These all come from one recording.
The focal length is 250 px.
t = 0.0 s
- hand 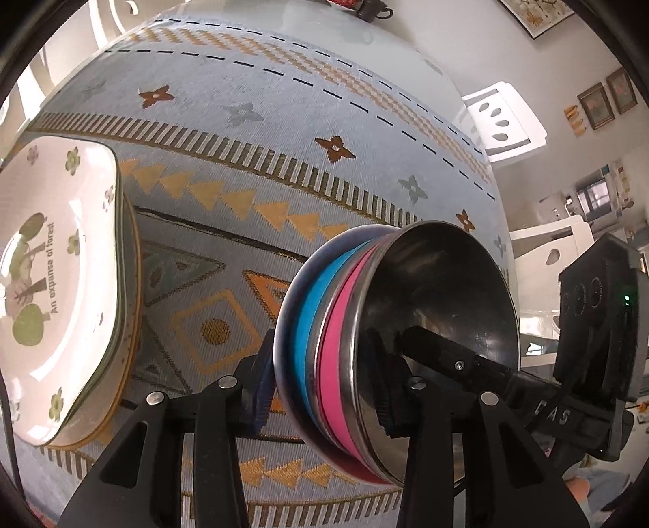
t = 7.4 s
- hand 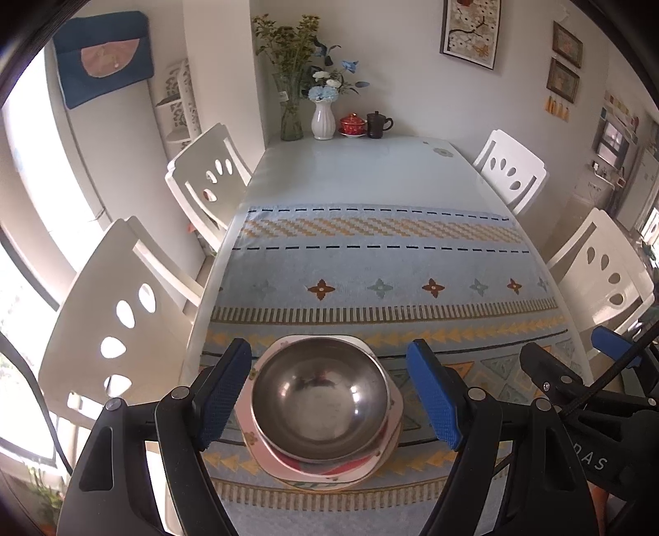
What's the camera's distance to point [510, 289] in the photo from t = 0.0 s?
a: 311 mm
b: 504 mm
a: 311 mm
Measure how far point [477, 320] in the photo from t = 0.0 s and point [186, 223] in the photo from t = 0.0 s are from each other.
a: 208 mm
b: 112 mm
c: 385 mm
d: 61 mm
a: 208 mm
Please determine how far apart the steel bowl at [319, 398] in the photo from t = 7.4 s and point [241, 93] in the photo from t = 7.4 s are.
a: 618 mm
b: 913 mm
b: 913 mm
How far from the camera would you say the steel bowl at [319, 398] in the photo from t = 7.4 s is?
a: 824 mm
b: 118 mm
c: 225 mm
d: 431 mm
c: 225 mm
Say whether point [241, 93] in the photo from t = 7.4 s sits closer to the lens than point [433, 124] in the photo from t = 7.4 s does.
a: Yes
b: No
a: Yes
